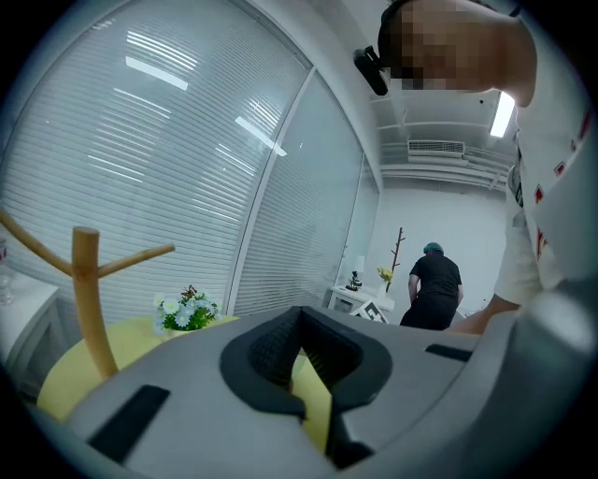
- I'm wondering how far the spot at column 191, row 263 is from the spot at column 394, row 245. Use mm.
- About 2593 millimetres apart.
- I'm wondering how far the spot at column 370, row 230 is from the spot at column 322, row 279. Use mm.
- About 1396 millimetres apart.
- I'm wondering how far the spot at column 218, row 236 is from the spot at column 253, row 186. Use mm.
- About 264 millimetres apart.
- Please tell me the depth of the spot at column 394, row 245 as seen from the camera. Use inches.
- It's 82.4 inches away.
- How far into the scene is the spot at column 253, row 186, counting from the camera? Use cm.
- That's 59.3 centimetres.
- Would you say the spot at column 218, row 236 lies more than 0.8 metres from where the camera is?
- Nope
